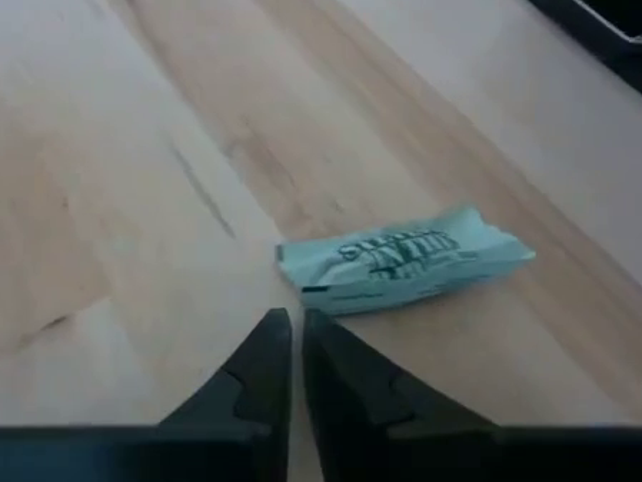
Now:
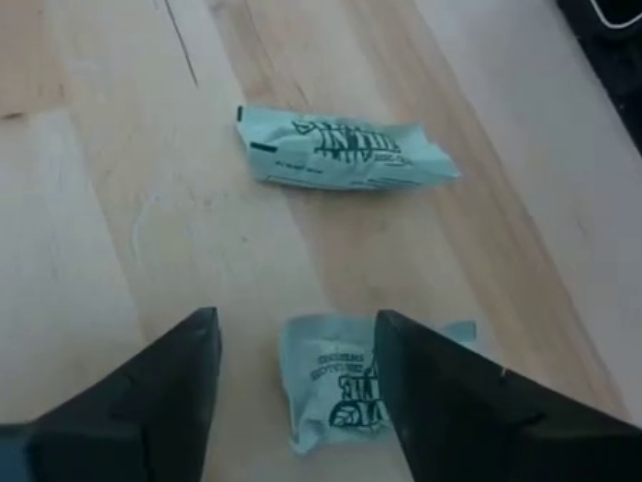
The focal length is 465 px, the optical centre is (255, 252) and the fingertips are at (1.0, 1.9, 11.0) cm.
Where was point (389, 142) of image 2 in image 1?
[444, 239]
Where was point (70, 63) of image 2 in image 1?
[102, 248]
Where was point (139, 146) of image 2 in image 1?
[188, 313]
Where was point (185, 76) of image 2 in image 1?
[215, 229]
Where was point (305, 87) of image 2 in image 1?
[340, 202]
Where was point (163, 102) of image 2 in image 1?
[201, 260]
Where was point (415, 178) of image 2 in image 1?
[485, 270]
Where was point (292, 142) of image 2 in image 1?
[343, 272]
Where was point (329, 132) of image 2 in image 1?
[379, 250]
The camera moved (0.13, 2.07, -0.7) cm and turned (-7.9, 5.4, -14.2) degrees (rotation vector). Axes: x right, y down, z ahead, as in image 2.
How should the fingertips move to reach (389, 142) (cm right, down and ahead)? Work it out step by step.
Same point in image 1: (444, 239)
Lens distortion: small
Without the rotation = (444, 239) rotated by (7.9, -5.4, 14.2) degrees = (401, 217)
Disparity in y = 217 - 142 = 75 px
Pixels from centre = 217 - 252 = -35 px
Depth = (focal length * move down - pixels from centre * move ahead) / disparity = (465 * 2.07 - (-35) * (-0.7)) / 75 = (962.55 - 24.5) / 75 = 938.05 / 75 = 12.5 cm
Right of the camera = (x - centre x) * depth / focal length = (389 - 255) * 12.5 / 465 = 3.6 cm
Down from the camera = (y - centre y) * depth / focal length = (142 - 252) * 12.5 / 465 = -3.0 cm
From the fingertips = (right, down, depth) - fingertips = (3.6, -3.0, 12.5) - (1.0, 1.9, 11.0) = (2.6, -4.9, 1.5) cm
If I closed now, would that point be between the fingertips? no
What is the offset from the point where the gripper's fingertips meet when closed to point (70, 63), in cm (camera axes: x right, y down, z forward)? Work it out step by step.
Same point in image 1: (102, 248)
Lens distortion: small
Without the rotation = (102, 248) rotated by (7.9, -5.4, 14.2) degrees = (63, 137)
Disparity in y = 137 - 63 = 74 px
Pixels from centre = 137 - 252 = -115 px
Depth = (focal length * move down - pixels from centre * move ahead) / disparity = (465 * 2.07 - (-115) * (-0.7)) / 74 = (962.55 - 80.5) / 74 = 882.05 / 74 = 11.9 cm
Right of the camera = (x - centre x) * depth / focal length = (70 - 255) * 11.9 / 465 = -4.7 cm
Down from the camera = (y - centre y) * depth / focal length = (63 - 252) * 11.9 / 465 = -4.8 cm
From the fingertips = (right, down, depth) - fingertips = (-4.7, -4.8, 11.9) - (1.0, 1.9, 11.0) = (-5.7, -6.7, 0.9) cm
If I closed now, would that point be between the fingertips? no
